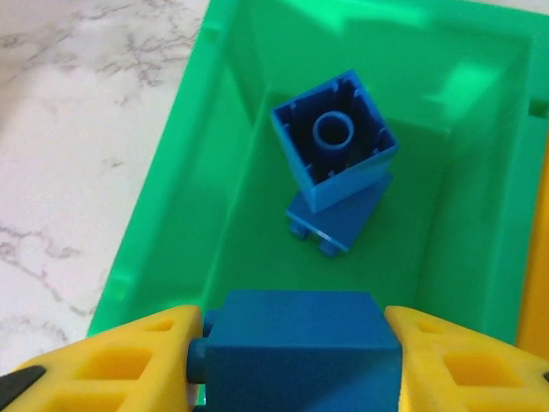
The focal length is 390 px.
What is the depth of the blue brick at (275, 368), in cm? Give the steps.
True size ≈ 4.3 cm
Edge pixels: (189, 368), (401, 368)
Size in pixels = 401 - 189 = 212 px
Depth = focal length * true size / size in pixels = 390 * 4.3 / 212 = 7.9 cm
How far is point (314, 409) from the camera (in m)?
0.074
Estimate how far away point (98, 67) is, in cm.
22.3
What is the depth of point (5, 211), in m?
0.208
